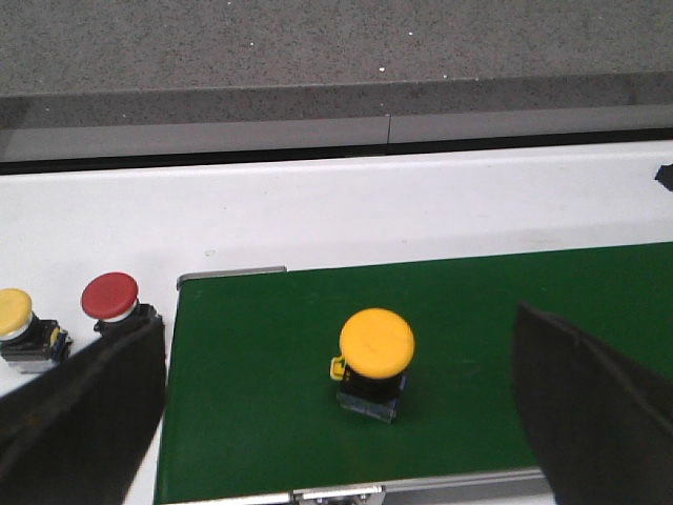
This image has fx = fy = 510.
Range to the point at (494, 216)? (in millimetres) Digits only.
497

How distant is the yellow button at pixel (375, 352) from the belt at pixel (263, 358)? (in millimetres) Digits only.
99

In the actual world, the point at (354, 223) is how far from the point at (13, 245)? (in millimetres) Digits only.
318

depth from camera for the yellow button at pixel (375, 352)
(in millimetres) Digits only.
267

